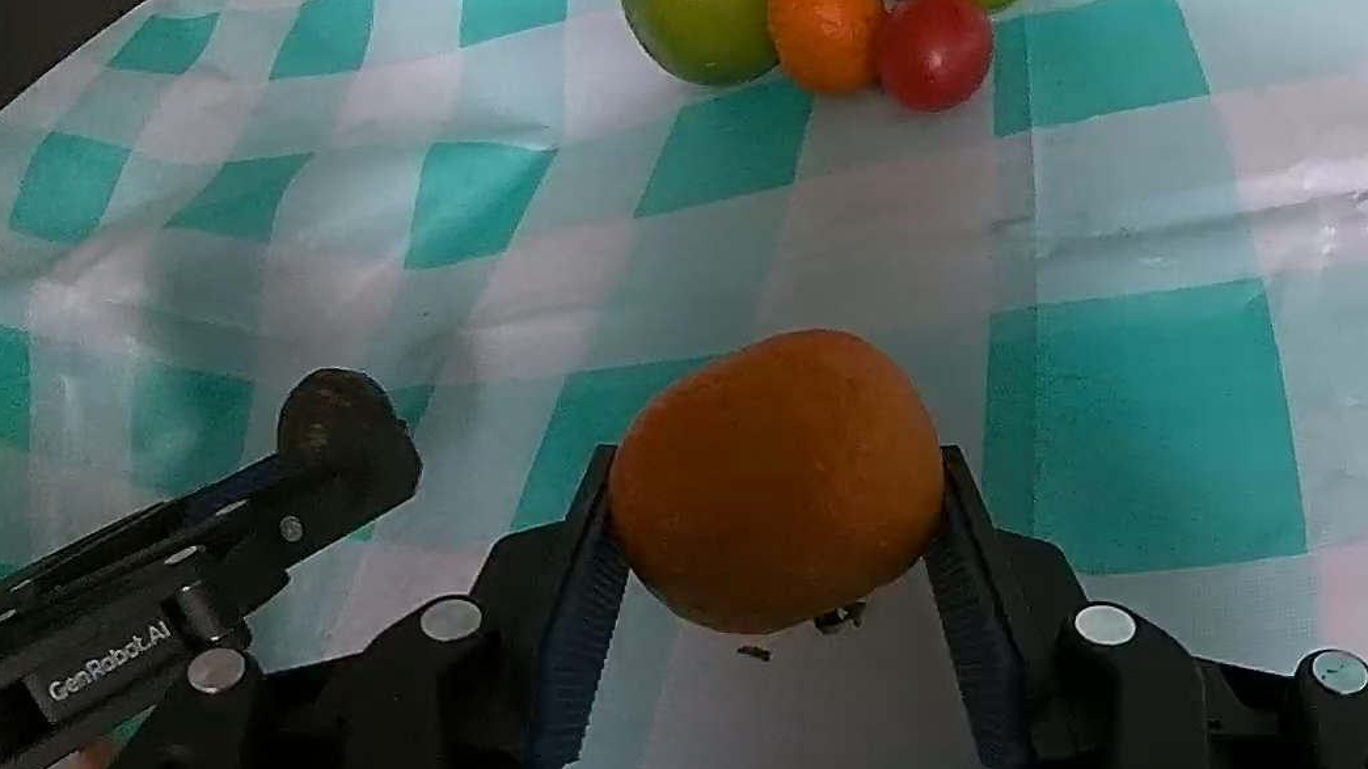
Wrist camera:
- If both were identical tools, which would look larger to this wrist camera, the small brown fruit located at (775, 486) or the small red fruit located at (936, 42)?
= the small brown fruit
- Advising a photographer using on-camera flash on two matching objects: which risks being underexposed, the small red fruit located at (936, 42) or the small brown fruit located at (775, 486)?
= the small red fruit
- If the photo is rotated 90 degrees clockwise, which ends up farther right: the small brown fruit located at (775, 486) or the small red fruit located at (936, 42)?
= the small red fruit
- Should the camera swing left or right to carry the small red fruit located at (936, 42) away from the centre of the view?
= left
